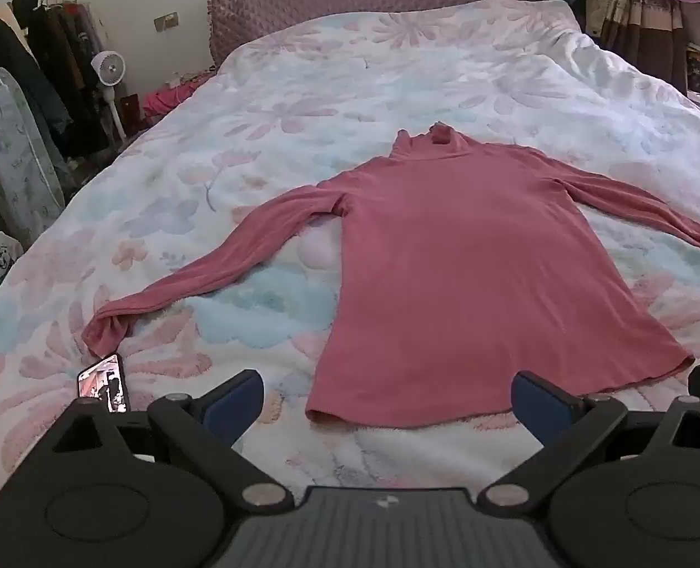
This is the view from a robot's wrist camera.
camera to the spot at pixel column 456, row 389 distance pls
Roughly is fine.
34 centimeters.

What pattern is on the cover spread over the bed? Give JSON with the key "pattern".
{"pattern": "large pastel flowers on a pale background"}

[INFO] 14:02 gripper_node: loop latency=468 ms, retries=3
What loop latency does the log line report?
468 ms

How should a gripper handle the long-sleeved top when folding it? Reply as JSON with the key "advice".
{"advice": "Pinch the fabric gently at an edge or cuff, lift slowly and fold it over without pulling hard, so it doesn't stretch or snag."}

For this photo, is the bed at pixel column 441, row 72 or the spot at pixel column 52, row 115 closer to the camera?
The bed at pixel column 441, row 72.

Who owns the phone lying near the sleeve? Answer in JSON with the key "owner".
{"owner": "can't tell from the photo"}

